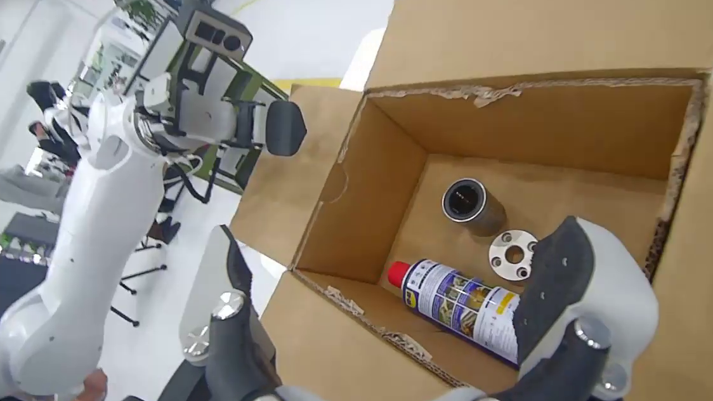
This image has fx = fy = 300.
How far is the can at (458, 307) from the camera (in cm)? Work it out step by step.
Actual size ≈ 5.7 cm
Edges: (447, 328), (474, 280)
Size in the image = √((474 - 447)² + (328 - 280)²) = 55 px
Depth = focal length × actual size / size in the image = 300 × 5.7 / 55 = 31.1 cm
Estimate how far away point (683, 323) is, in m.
0.139
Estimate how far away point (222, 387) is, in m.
0.065
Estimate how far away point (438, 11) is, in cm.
30.9
